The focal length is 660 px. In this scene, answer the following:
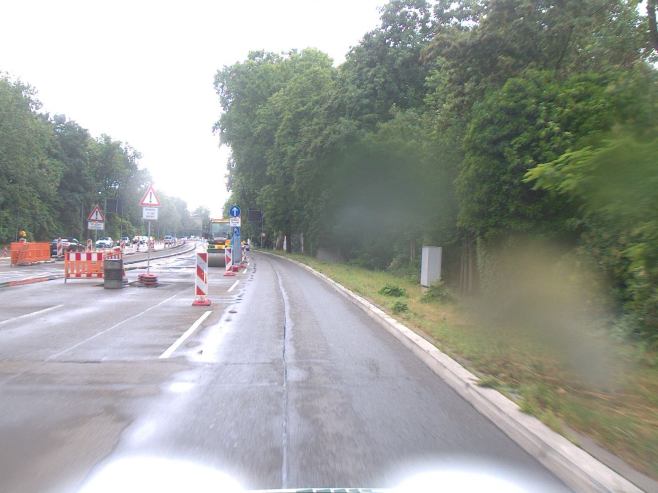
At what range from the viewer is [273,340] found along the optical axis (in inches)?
409

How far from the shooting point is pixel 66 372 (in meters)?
7.66

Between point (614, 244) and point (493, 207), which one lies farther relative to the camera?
point (493, 207)

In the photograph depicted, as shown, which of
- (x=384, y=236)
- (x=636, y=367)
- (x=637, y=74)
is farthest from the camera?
(x=384, y=236)

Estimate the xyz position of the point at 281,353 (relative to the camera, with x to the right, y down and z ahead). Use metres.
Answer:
(-0.67, 1.43, 9.27)

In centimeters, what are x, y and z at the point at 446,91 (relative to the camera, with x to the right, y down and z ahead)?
(380, -477, 2156)

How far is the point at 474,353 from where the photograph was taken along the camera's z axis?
27.6ft

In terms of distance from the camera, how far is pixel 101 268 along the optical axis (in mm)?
23807

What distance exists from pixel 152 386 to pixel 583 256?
9.44 meters

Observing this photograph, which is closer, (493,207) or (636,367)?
(636,367)

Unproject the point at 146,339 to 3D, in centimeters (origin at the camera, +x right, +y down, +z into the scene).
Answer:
(-287, 139, 1039)

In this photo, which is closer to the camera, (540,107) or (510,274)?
(540,107)

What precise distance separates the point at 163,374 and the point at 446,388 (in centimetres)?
321

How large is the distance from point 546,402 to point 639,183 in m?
3.13

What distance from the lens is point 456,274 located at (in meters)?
24.6

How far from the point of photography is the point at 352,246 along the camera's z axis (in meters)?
52.9

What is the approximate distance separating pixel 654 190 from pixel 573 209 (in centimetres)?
653

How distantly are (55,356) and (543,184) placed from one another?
654 cm

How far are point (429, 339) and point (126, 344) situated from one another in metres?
4.51

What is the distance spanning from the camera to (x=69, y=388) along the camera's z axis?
687 centimetres

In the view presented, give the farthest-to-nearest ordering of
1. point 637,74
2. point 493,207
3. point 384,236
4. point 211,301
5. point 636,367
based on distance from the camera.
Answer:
1. point 384,236
2. point 211,301
3. point 493,207
4. point 637,74
5. point 636,367

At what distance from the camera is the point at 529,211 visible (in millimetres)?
14842

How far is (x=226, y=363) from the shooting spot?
8464 millimetres
